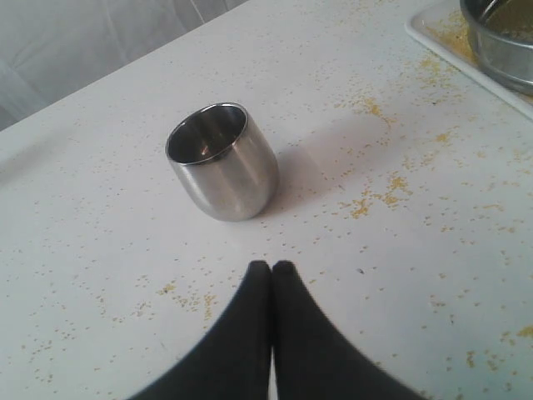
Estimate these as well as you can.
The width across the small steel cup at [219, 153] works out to 0.069 m.
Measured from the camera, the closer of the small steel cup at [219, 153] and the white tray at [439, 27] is the small steel cup.
